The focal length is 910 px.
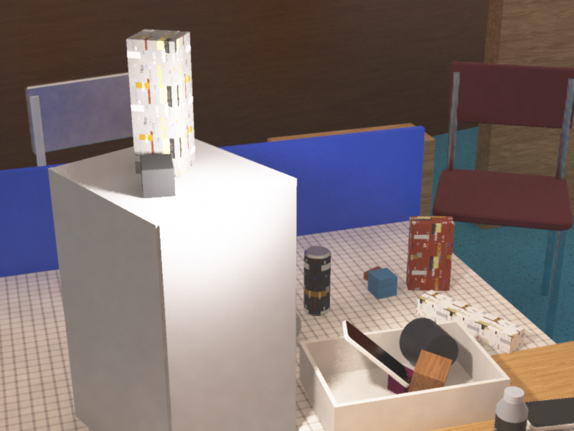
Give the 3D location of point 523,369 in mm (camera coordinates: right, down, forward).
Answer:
(426, 278, 1642)

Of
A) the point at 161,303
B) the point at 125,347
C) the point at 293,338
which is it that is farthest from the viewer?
the point at 293,338

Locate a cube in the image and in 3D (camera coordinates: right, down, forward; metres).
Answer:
[382, 283], at (0.197, 0.140, 1.876)

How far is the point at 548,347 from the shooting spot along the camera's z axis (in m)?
1.71

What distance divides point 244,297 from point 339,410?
10.33 inches

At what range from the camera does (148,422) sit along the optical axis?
1.32 metres

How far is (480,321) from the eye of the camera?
5.663ft

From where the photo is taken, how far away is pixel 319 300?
1.80 meters

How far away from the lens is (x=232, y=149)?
80.21 inches

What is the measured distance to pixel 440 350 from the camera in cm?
155.0

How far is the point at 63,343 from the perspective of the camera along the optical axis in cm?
173.1

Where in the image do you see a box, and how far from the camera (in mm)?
[473,320], 1729 mm

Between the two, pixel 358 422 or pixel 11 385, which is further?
pixel 11 385

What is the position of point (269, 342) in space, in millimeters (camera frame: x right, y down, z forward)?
(-26, 190, 1363)

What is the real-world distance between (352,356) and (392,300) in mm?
292

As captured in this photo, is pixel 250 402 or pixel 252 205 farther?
pixel 250 402

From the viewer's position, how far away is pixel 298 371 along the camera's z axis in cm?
164.0

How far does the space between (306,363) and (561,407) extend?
43.2 cm

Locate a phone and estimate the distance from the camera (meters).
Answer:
(375, 353), 1.510 meters

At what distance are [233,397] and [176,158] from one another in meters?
0.36
